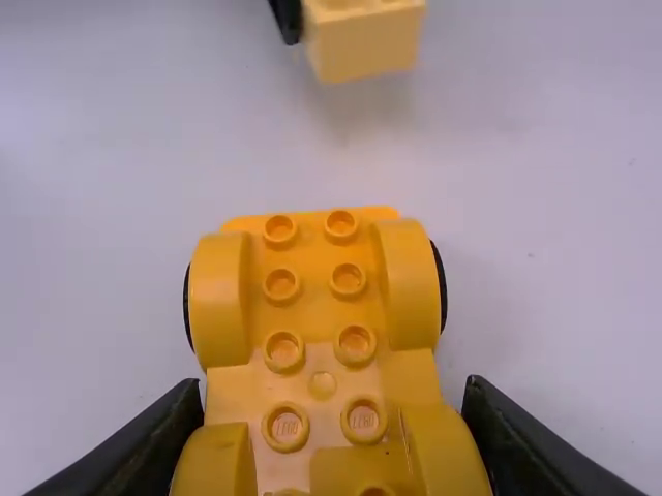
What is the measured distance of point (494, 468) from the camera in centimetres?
7.8

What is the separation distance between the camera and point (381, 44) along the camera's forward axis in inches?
4.69

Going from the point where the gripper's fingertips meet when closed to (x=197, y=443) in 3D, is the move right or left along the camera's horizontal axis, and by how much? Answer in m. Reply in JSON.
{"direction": "left", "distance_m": 0.027}

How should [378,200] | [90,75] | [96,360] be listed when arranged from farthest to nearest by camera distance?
[90,75]
[378,200]
[96,360]

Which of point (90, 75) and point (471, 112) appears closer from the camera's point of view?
point (471, 112)

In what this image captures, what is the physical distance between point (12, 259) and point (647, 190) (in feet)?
0.699

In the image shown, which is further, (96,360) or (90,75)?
(90,75)

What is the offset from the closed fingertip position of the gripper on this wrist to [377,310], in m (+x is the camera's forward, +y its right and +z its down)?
(0.000, 0.010, -0.021)

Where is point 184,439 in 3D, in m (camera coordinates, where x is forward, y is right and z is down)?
(0.082, -0.030, 0.038)

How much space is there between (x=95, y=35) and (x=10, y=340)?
0.156 metres

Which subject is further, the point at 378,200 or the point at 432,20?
the point at 432,20

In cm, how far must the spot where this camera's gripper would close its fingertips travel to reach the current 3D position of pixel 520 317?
5.9

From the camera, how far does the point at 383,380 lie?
0.288 feet

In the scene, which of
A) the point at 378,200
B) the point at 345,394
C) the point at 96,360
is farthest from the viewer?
the point at 378,200

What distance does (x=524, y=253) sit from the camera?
12.5 centimetres

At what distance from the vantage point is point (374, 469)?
79 mm

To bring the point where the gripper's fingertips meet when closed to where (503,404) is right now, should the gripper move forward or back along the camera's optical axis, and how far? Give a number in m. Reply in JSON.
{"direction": "back", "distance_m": 0.018}

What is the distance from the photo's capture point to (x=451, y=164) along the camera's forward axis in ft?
0.474

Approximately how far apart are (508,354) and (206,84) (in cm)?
15.7

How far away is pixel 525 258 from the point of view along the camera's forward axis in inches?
4.90

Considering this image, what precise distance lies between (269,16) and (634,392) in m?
0.211

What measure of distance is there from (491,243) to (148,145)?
0.131 metres

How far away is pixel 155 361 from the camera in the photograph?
11.3 centimetres

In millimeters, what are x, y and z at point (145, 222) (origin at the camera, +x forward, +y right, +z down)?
(138, -64, -10)

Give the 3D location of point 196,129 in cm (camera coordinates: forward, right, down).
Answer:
(16.0, -5.4, -4.9)

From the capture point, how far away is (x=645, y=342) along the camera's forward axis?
0.110 meters

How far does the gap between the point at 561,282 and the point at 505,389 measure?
38mm
